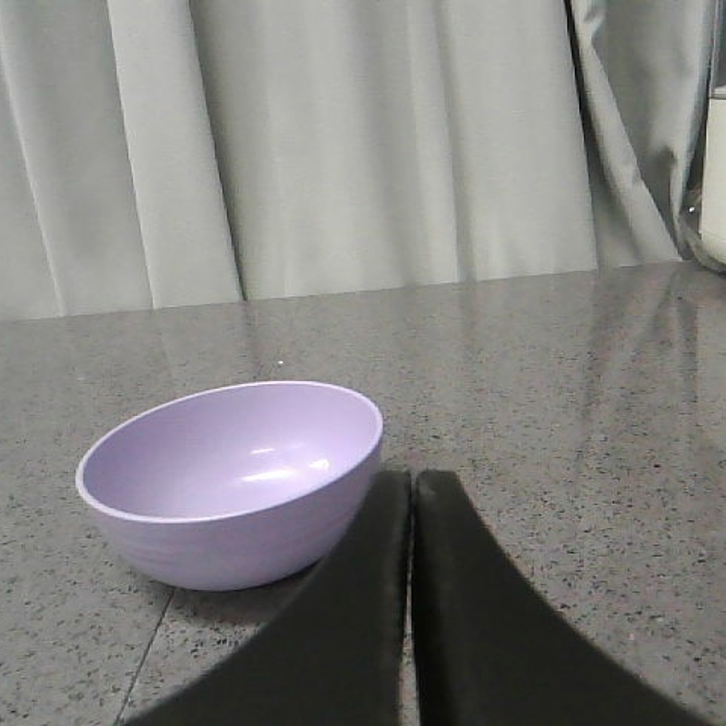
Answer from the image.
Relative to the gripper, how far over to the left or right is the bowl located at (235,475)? 8.9cm left
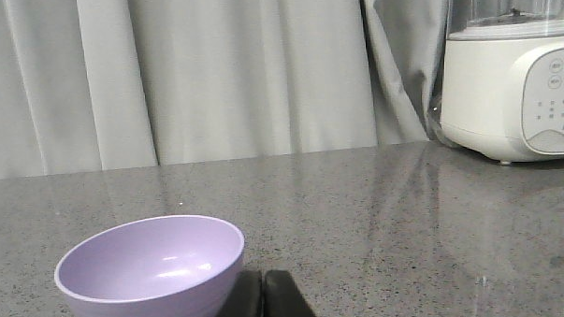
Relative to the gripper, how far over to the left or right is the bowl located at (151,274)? 9.0cm left
